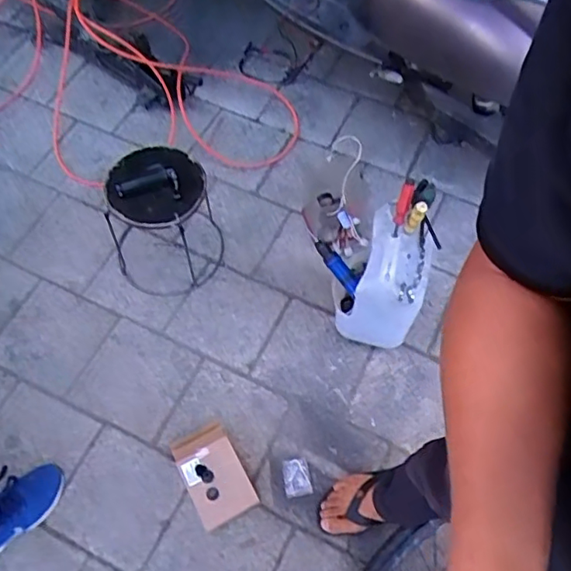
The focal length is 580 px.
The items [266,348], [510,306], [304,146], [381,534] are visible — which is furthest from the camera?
[304,146]

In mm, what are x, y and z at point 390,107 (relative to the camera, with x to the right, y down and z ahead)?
(327, -554, 1789)

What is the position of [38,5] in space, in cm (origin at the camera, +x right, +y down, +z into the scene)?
(-66.1, -74.9, 154.0)

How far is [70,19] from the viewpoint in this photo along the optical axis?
145.3 centimetres

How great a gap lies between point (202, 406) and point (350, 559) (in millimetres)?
462

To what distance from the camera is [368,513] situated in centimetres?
120.1

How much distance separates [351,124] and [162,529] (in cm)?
120.7

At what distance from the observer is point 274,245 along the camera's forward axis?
1558mm

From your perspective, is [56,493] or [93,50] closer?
[56,493]

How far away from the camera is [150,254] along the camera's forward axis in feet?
4.852

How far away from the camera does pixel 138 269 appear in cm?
145.6

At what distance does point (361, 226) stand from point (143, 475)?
2.683ft

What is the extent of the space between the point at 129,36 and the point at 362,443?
3.848 ft

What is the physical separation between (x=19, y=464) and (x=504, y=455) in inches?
47.28

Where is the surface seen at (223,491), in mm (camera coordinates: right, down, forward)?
(-133, 439, 1226)

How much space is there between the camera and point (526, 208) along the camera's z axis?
0.329 meters

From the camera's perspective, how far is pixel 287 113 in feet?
5.657

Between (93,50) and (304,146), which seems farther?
(304,146)

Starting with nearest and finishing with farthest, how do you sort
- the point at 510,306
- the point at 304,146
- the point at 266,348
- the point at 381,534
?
the point at 510,306 → the point at 381,534 → the point at 266,348 → the point at 304,146

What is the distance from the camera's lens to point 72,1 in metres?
1.371

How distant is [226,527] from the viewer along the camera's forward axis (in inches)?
48.49

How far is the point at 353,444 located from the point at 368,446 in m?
0.036

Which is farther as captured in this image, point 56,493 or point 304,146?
point 304,146
